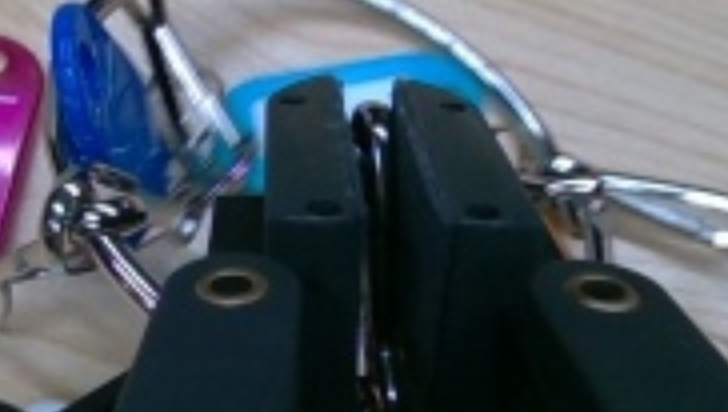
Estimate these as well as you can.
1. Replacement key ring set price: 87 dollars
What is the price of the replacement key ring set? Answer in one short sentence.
The replacement key ring set costs 87 dollars.
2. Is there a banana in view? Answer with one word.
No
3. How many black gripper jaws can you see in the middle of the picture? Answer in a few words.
Two jaws
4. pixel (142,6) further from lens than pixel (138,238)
yes
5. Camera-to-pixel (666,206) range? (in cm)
15.4 centimetres
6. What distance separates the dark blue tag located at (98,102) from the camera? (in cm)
11.7 centimetres
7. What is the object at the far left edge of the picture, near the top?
It is a shiny pink or magenta tag with rounded corners.
